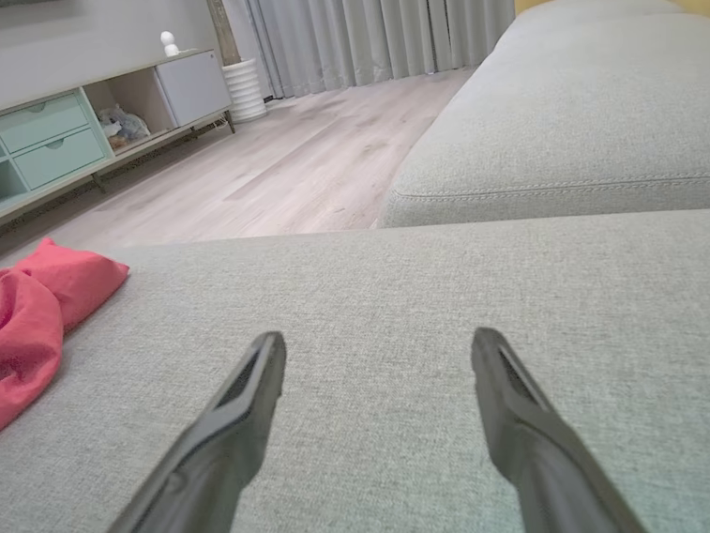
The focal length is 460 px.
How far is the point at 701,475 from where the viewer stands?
0.121 metres

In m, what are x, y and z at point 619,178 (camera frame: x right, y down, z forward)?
(0.249, -0.083, 0.432)

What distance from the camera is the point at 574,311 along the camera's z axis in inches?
7.80

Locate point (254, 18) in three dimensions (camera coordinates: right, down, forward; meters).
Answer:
(-0.763, -1.889, 3.713)

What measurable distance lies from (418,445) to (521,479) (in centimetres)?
8.4

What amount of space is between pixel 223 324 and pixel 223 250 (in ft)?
0.486

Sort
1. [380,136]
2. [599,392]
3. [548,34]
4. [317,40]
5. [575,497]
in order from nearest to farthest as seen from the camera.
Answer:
[575,497], [599,392], [548,34], [380,136], [317,40]

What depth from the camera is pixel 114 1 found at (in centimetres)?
266.4

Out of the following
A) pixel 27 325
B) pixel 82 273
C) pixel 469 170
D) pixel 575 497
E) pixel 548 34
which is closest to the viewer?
pixel 575 497

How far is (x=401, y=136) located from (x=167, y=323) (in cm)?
192.6

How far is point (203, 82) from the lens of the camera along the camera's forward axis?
2.772 m

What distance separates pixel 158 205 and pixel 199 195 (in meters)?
0.180

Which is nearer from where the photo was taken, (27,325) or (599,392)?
(599,392)

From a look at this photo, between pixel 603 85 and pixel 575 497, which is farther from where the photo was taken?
pixel 603 85

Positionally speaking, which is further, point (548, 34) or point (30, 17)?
point (30, 17)

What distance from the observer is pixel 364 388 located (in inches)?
7.24

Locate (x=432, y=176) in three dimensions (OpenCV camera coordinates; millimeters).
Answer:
(87, -100, 525)

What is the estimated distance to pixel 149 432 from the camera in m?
0.191

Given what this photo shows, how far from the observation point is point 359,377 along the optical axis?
0.623ft

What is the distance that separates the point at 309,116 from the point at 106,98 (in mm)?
1116

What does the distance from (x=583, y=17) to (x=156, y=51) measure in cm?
246.7

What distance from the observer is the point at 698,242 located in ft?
0.776

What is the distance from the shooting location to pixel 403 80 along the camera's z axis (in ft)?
11.290
